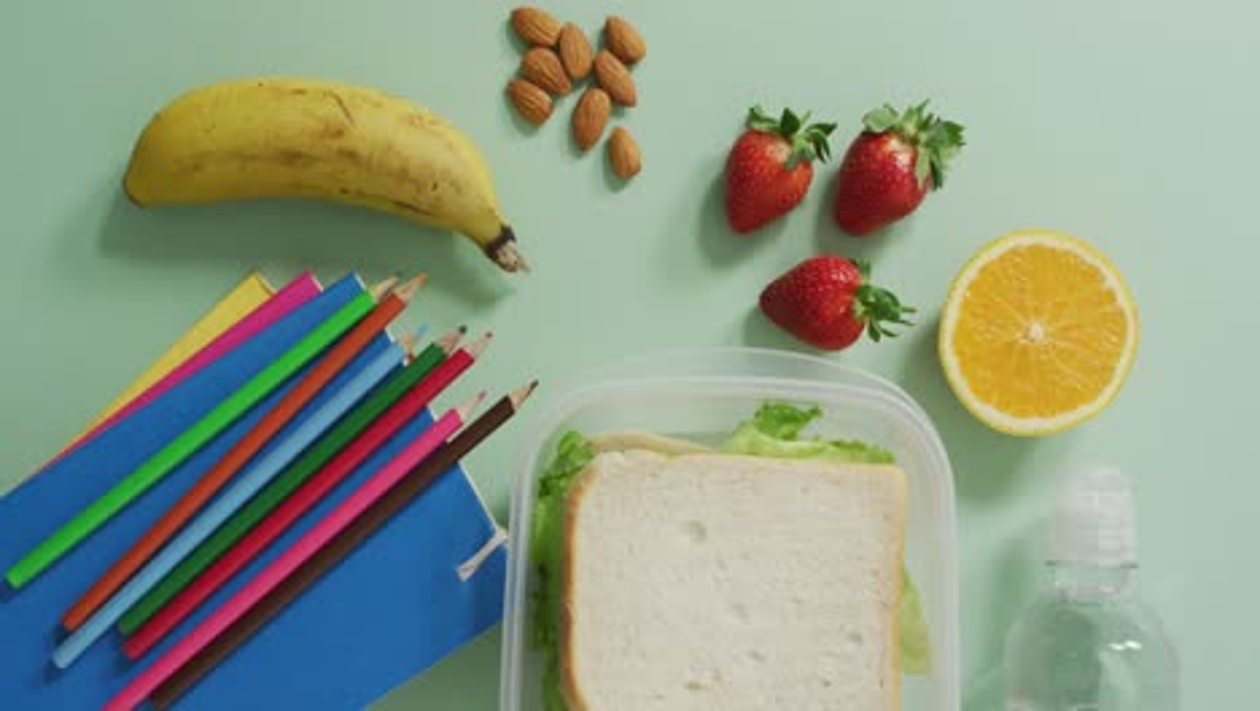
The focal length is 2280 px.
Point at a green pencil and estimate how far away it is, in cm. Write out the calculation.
Pixel: (286, 483)
Edge pixels: (119, 628), (461, 329)
Apparent span = √((461 − 119)² + (628 − 329)²) = 454 px
Actual span ≈ 15.9 cm
Distance = focal length × actual span ÷ apparent span = 2280 × 15.9 ÷ 454 = 79.9 cm
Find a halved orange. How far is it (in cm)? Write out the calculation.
Pixel: (1037, 332)
Edge pixels: (997, 429), (1078, 238)
Apparent span = √((1078 − 997)² + (429 − 238)²) = 207 px
Actual span ≈ 7.7 cm
Distance = focal length × actual span ÷ apparent span = 2280 × 7.7 ÷ 207 = 84.8 cm
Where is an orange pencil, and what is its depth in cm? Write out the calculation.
Pixel: (243, 451)
Edge pixels: (65, 626), (424, 276)
Apparent span = √((424 − 65)² + (626 − 276)²) = 501 px
Actual span ≈ 17.6 cm
Distance = focal length × actual span ÷ apparent span = 2280 × 17.6 ÷ 501 = 80.1 cm
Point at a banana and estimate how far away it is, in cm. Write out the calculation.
Pixel: (319, 154)
Edge pixels: (146, 127), (491, 187)
Apparent span = √((491 − 146)² + (187 − 127)²) = 350 px
Actual span ≈ 12.5 cm
Distance = focal length × actual span ÷ apparent span = 2280 × 12.5 ÷ 350 = 81.4 cm
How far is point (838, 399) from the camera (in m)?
0.832
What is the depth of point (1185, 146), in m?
0.886
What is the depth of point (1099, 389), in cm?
84.8
